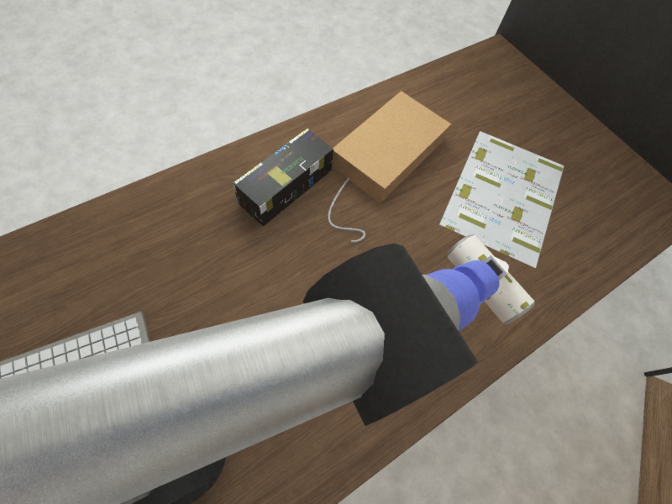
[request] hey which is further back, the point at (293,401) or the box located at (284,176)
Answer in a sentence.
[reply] Ranking the point at (293,401) and the box located at (284,176) by depth, the farther comes out as the box located at (284,176).
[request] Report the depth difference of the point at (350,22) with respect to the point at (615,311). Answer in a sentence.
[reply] From the viewpoint, the point at (350,22) is farther than the point at (615,311) by approximately 25.7 inches.
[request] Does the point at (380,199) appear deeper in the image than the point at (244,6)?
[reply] no
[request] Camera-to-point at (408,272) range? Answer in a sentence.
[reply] The point at (408,272) has a depth from the camera of 12.3 inches.
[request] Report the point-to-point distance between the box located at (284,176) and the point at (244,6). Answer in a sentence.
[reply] The distance separating the box located at (284,176) and the point at (244,6) is roughly 76.0 inches.
